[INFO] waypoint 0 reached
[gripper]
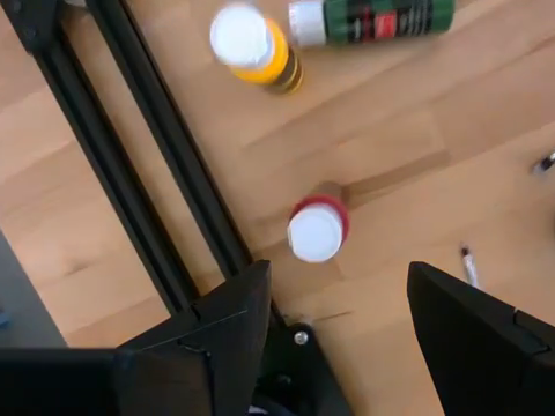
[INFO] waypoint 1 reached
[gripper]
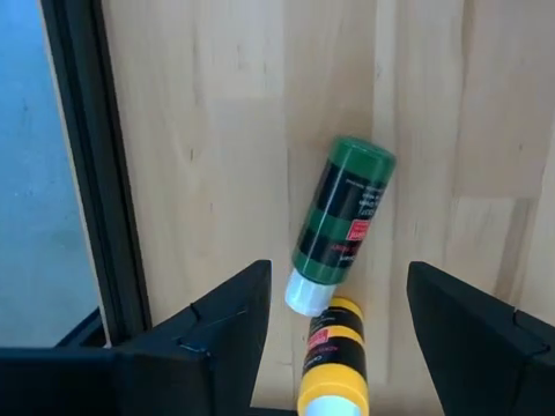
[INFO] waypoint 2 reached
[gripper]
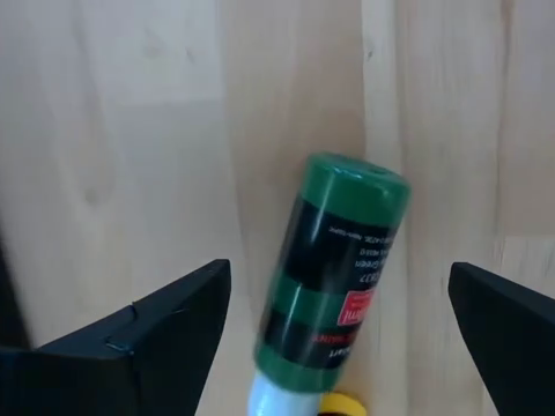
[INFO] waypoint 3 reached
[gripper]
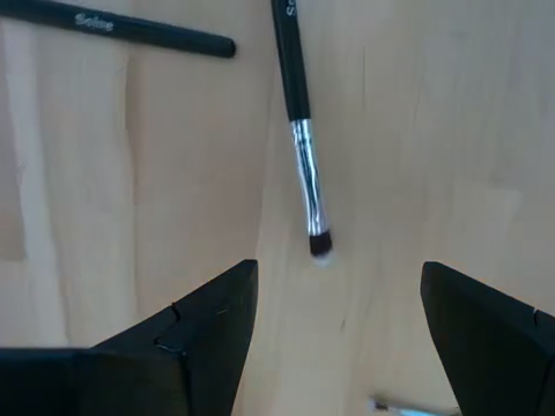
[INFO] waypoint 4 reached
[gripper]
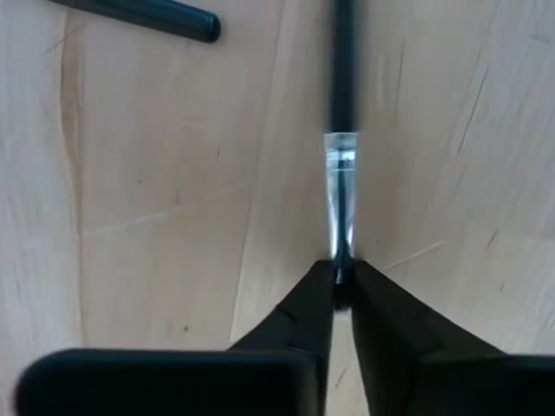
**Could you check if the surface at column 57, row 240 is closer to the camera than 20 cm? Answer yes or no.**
Yes

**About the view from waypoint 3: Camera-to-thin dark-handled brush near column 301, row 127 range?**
Around 13.0 cm

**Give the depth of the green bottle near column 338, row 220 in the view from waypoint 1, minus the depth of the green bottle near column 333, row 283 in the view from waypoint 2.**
7.8 cm

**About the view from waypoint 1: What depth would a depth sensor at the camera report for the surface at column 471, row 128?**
Around 19.3 cm

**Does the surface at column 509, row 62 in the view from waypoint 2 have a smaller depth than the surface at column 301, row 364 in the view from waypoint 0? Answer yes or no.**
Yes

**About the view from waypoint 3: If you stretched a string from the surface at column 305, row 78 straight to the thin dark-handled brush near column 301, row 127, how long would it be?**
Around 1.7 cm

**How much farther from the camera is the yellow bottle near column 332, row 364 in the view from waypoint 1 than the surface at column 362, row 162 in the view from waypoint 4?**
9.4 cm

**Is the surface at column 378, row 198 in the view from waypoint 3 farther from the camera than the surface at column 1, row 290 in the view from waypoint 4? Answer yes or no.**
Yes

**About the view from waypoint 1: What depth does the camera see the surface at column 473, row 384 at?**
Around 6.9 cm

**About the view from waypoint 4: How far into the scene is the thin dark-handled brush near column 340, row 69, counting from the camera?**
Around 7.6 cm

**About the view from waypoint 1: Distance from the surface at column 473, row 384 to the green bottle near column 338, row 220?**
Around 12.2 cm

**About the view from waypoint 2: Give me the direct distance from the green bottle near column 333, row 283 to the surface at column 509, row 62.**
Around 9.1 cm

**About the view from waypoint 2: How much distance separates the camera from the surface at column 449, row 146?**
Around 12.5 cm

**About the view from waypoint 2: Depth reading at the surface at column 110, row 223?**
Around 14.9 cm

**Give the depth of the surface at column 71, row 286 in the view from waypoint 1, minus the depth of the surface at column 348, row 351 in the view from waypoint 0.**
104.3 cm

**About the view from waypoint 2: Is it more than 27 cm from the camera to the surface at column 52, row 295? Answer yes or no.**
No

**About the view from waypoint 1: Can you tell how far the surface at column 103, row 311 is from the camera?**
Around 25.4 cm

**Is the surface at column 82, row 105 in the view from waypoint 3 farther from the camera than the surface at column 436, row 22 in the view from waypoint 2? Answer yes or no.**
Yes

